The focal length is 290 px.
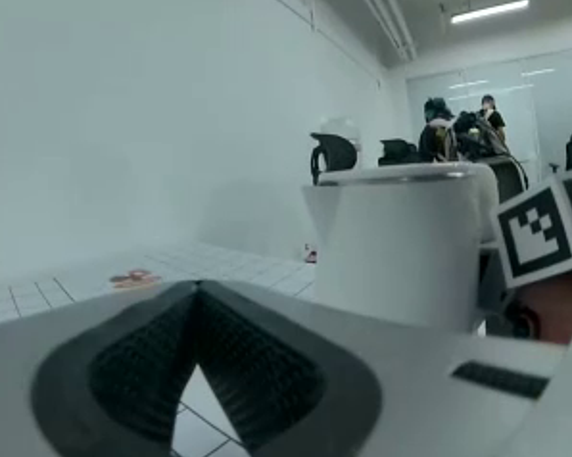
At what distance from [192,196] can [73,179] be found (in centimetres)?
46.3

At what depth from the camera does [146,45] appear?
743 mm

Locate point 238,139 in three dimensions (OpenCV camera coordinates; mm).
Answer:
(-199, -394, 1240)

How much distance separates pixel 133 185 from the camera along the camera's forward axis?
0.800 meters

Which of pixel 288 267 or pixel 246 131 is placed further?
pixel 246 131

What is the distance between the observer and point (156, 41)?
2.538ft

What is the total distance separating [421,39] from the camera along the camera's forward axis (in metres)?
4.323

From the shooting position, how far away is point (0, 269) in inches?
19.41

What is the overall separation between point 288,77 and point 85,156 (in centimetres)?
136.1

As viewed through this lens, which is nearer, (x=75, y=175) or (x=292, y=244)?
(x=75, y=175)

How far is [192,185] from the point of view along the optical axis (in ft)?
3.366

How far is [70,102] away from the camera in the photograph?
0.567 m

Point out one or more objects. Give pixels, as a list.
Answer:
- kettle (402, 248)

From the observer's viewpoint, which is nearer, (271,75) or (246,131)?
(246,131)

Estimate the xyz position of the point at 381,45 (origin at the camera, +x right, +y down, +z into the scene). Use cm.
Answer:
(176.9, -288.3, 428.7)

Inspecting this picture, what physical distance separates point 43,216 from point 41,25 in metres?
0.526

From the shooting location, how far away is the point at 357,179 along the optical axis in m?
0.211

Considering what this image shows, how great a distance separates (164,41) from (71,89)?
41.8 cm
